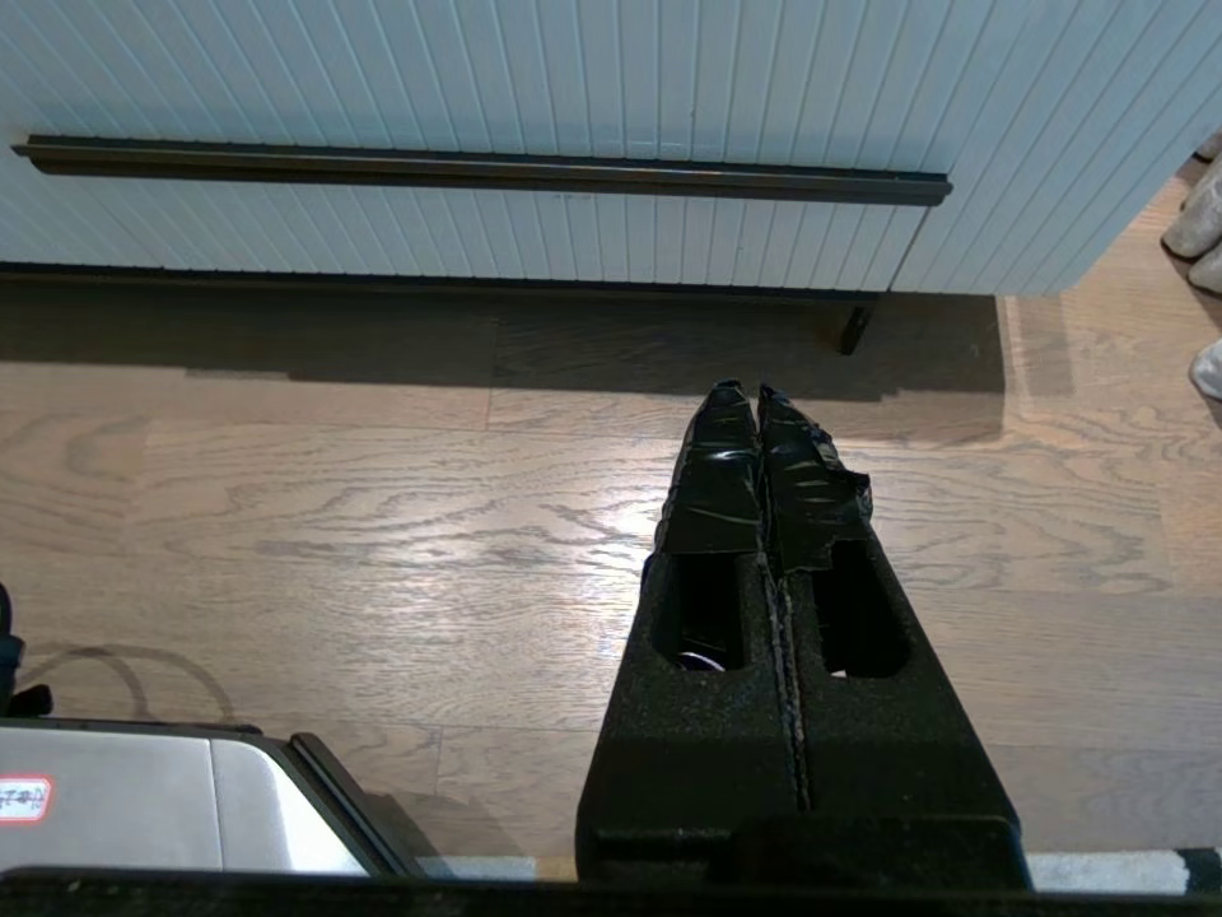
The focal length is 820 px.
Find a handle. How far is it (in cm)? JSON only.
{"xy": [481, 171], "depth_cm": 52.2}
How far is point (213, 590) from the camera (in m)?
0.694
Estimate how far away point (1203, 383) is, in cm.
76.5
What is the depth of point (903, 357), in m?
0.774
